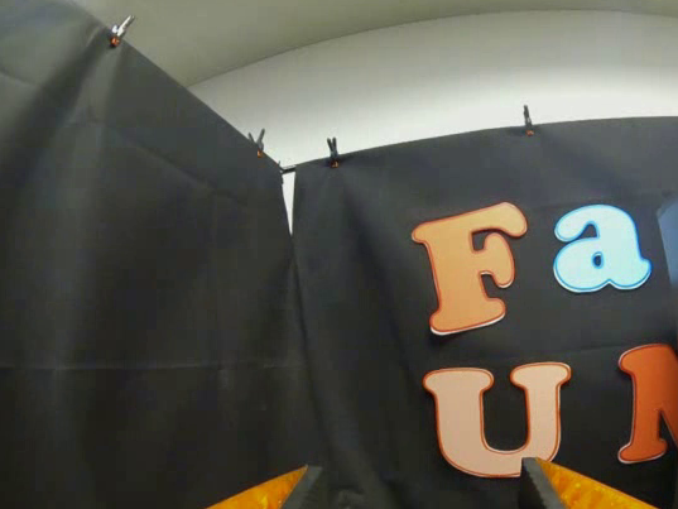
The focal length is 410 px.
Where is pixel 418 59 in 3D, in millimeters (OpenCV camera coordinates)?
(378, -1213, 1941)

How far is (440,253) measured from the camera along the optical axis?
3.201 feet

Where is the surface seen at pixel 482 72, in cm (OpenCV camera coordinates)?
(66.0, -104.1, 172.2)

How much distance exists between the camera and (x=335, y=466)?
87.6 cm

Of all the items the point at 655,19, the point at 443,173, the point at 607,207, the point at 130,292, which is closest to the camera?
the point at 130,292

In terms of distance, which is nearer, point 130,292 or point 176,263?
point 130,292

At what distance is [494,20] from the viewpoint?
1.794 metres

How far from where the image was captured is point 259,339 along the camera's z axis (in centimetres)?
85.4

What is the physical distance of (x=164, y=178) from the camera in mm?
679

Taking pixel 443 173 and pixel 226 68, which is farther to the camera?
pixel 226 68

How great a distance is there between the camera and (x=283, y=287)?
100.9 centimetres

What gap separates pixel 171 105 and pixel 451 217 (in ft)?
2.382

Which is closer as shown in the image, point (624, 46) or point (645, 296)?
point (645, 296)

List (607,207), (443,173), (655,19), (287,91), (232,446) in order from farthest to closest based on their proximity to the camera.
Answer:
(287,91)
(655,19)
(443,173)
(607,207)
(232,446)

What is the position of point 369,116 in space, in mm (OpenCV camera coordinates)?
(131, -805, 1969)

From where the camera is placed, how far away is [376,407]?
37.08 inches

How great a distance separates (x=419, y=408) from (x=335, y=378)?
8.93 inches

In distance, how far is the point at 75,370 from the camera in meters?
0.435

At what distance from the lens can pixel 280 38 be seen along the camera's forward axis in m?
2.398

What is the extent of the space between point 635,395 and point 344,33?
2.707m

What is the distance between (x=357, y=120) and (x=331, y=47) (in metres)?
0.827

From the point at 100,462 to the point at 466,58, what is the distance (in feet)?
7.329

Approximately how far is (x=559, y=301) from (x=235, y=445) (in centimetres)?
77.6
